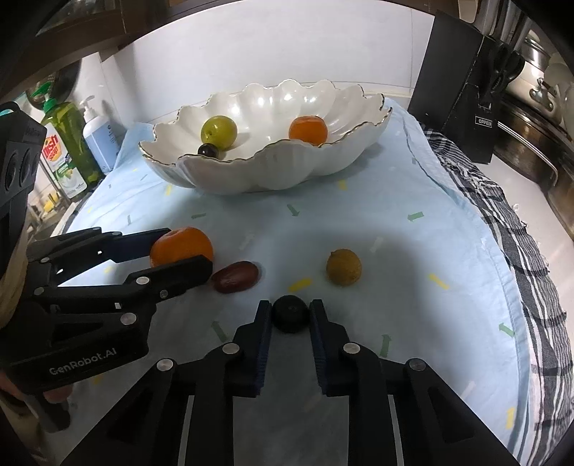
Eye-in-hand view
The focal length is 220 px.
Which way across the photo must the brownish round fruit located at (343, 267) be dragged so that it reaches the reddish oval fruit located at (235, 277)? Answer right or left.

left

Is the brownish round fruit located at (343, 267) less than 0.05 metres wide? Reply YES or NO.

YES.

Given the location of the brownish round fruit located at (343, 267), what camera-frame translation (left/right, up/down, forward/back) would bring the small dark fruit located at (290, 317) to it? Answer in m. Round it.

right: 0.03 / up: 0.03 / forward: 0.01

